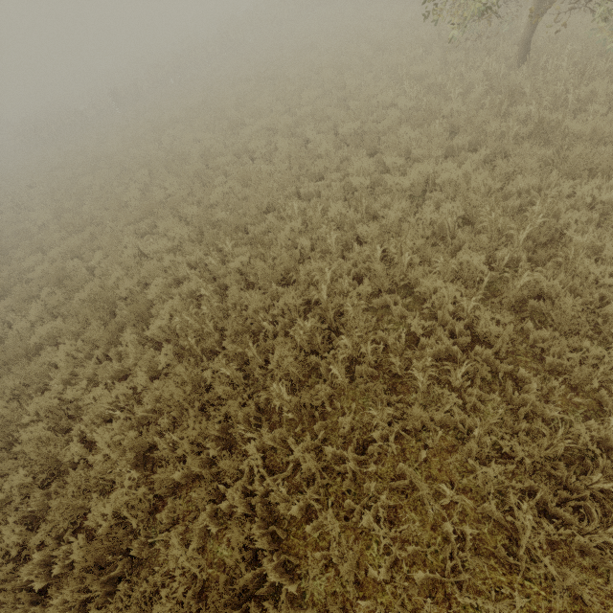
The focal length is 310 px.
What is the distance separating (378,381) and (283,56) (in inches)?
828

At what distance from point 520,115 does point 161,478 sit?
10374 mm

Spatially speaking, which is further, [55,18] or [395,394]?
[55,18]

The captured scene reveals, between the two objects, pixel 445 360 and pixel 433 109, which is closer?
pixel 445 360

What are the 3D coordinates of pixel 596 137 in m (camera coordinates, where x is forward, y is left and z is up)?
(5.85, -5.53, 3.23)

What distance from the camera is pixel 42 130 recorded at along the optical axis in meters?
25.2

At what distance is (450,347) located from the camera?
4.41 m

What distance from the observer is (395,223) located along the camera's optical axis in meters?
6.30

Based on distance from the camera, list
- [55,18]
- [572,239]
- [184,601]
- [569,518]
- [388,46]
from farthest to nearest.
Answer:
[55,18] → [388,46] → [572,239] → [184,601] → [569,518]

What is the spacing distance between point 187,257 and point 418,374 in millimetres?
6371

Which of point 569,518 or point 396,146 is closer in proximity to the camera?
point 569,518

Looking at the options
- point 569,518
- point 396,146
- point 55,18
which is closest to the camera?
point 569,518

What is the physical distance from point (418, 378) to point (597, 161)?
517 cm

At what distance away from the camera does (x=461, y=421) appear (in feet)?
13.1

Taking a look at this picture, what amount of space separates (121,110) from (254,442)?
31.0 meters

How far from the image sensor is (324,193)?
25.8 feet

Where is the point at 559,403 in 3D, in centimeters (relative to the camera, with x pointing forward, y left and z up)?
(374, -309, -119)

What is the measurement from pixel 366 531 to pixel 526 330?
3453 mm

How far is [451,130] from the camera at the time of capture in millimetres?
8352

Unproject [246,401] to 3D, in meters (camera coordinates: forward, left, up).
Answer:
(4.77, 0.93, -1.48)

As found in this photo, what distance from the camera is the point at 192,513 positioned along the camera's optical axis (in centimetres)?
423

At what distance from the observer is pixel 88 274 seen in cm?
933
